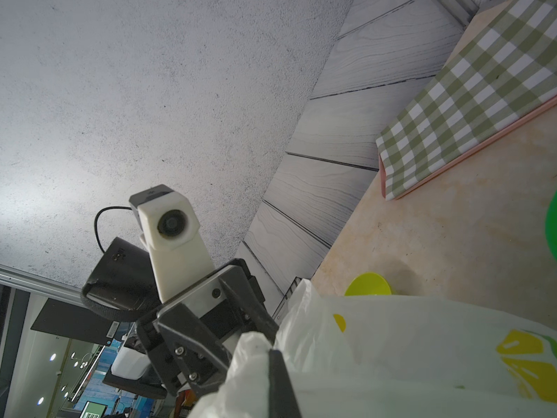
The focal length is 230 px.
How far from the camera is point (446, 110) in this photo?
1.493 feet

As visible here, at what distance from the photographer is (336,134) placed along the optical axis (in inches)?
23.62

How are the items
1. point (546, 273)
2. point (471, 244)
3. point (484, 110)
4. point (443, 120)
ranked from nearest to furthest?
point (546, 273) → point (471, 244) → point (484, 110) → point (443, 120)

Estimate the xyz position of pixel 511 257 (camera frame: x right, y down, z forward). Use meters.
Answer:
(0.277, 0.054, 0.288)

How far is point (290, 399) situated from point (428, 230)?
1.357 ft

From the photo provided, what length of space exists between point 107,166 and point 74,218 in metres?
0.158

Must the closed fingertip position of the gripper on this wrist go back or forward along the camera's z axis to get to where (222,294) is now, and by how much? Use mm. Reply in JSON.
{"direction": "forward", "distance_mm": 85}

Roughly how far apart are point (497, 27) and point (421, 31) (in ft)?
0.531

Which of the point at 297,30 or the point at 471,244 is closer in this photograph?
the point at 471,244

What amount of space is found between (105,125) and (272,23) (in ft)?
1.389

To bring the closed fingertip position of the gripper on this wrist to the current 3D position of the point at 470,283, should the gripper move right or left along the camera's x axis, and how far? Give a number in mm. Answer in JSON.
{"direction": "right", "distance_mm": 254}

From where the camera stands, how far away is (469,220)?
1.138ft

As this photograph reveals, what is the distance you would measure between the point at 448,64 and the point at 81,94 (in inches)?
29.59

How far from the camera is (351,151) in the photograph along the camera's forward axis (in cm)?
61.4

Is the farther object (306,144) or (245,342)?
(306,144)

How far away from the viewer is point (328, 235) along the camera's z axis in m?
0.687

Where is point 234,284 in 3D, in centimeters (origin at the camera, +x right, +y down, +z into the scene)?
(-3.5, 5.6, 17.9)

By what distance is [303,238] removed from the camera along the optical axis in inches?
26.74

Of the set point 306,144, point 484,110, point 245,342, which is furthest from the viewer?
point 306,144

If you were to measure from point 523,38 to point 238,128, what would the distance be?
0.506 m

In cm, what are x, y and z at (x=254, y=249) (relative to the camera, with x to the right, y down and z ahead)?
(-7.1, 11.4, 67.4)

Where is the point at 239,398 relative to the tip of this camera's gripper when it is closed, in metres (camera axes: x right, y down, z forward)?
(-0.008, -0.004, -0.027)

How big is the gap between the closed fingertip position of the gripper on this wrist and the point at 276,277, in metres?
0.635

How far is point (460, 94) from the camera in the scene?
17.32 inches

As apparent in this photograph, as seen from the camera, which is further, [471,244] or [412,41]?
[412,41]

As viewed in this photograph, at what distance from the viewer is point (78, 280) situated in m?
0.612

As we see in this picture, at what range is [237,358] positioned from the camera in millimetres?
83
